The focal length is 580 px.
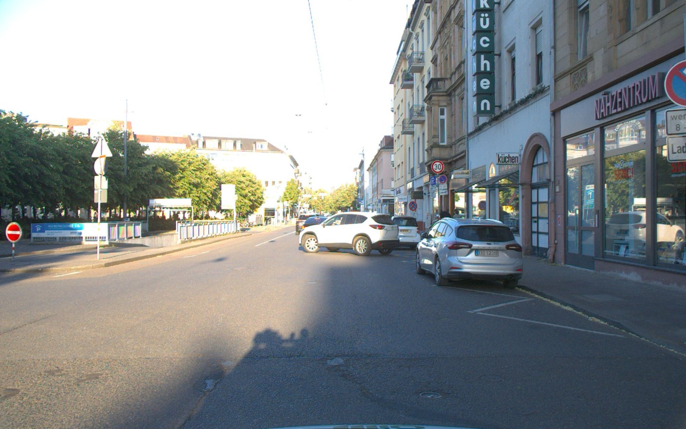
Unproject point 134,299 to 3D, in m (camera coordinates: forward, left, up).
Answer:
(10.42, 3.87, -1.52)

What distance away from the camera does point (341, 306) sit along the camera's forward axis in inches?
376

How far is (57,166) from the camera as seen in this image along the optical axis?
128ft

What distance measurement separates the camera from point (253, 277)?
1386 centimetres

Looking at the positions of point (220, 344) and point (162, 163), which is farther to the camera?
point (162, 163)

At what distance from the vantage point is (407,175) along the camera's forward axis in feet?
185

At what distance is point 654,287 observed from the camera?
11571mm

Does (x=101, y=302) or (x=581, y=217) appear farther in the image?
(x=581, y=217)

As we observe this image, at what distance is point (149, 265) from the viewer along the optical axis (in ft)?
62.6

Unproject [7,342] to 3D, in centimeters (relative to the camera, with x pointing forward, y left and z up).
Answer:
(689, 408, -149)

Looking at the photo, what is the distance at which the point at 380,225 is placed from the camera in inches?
880

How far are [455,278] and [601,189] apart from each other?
489 centimetres

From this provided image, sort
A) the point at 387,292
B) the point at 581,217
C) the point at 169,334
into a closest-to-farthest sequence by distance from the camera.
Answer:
the point at 169,334 → the point at 387,292 → the point at 581,217

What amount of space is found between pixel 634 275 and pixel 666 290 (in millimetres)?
1940

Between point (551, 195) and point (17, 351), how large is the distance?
15.5 m

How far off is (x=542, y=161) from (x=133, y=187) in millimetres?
37726

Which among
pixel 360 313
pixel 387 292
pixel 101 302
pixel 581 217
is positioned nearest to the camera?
pixel 360 313

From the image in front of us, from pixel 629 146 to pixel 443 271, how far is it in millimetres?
5241

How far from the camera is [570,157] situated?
16.9 m

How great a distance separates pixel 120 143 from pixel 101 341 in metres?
45.2

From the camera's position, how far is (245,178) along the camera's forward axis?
7341cm

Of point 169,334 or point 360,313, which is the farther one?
point 360,313

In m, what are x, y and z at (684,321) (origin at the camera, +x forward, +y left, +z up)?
(8.14, -4.74, -1.48)
